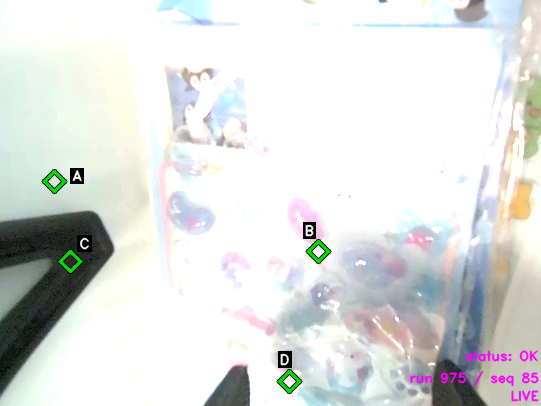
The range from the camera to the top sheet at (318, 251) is 3.9 in.
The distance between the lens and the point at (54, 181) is 4.2 in.
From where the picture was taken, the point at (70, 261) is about 4.4 in away.
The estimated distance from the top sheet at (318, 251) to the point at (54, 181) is 3.0 in.
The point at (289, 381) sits 4.6 in from the camera.
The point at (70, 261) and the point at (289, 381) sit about 3.0 in from each other.
